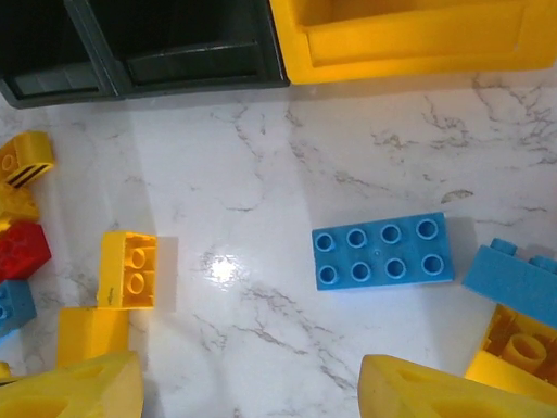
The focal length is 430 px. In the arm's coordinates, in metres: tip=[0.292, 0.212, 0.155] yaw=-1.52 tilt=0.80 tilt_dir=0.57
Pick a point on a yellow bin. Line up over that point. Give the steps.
Yellow bin: pixel (422, 33)
Spot straight below the gripper: (379, 339)
Error right in the image: about 0.037 m
Error up in the image: about 0.134 m
Image right, in the arm's axes = (cos(yaw), sin(yaw)) = (cos(-1.52), sin(-1.52)) = (0.051, -0.999)
Image up, in the arm's axes = (-sin(yaw), cos(yaw)) = (0.999, 0.051)
Move = error right * image right + error up * image up = 0.037 * (0.051, -0.999) + 0.134 * (0.999, 0.051) = (0.136, -0.030) m
New position = tip + move = (0.292, 0.212) + (0.136, -0.030) = (0.428, 0.182) m
Length of the move = sqrt(0.136^2 + (-0.030)^2) = 0.139 m
Already lined up (within 0.02 m)? 0.139 >= 0.02, so no
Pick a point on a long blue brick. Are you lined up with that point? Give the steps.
Long blue brick: pixel (382, 252)
Spot straight below the gripper: (379, 339)
Error right in the image: about 0.008 m
Error up in the image: about 0.042 m
Image right, in the arm's axes = (cos(yaw), sin(yaw)) = (cos(-1.52), sin(-1.52)) = (0.051, -0.999)
Image up, in the arm's axes = (-sin(yaw), cos(yaw)) = (0.999, 0.051)
Move = error right * image right + error up * image up = 0.008 * (0.051, -0.999) + 0.042 * (0.999, 0.051) = (0.042, -0.006) m
New position = tip + move = (0.292, 0.212) + (0.042, -0.006) = (0.334, 0.206) m
Length of the move = sqrt(0.042^2 + (-0.006)^2) = 0.042 m
Lined up (within 0.02 m)? 0.042 >= 0.02, so no
